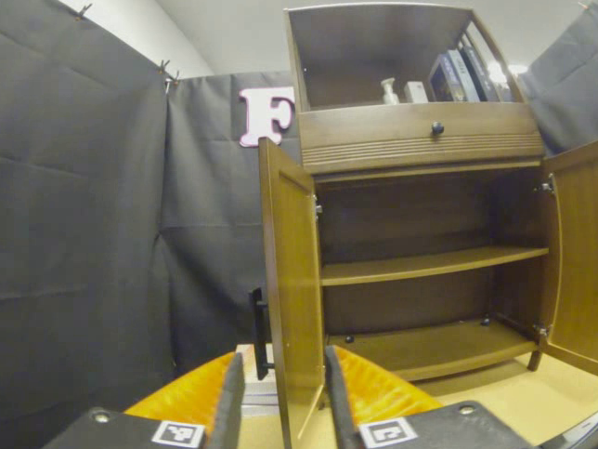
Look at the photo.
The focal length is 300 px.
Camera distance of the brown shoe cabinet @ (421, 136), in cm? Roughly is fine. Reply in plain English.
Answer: Depth: 60 cm.
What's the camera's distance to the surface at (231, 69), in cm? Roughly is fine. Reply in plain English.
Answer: Depth: 273 cm.
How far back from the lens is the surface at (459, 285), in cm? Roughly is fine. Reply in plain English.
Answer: Maybe 95 cm.
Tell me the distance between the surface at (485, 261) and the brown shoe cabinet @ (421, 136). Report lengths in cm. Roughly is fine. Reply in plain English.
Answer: Roughly 36 cm.
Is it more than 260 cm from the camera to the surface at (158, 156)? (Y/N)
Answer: N
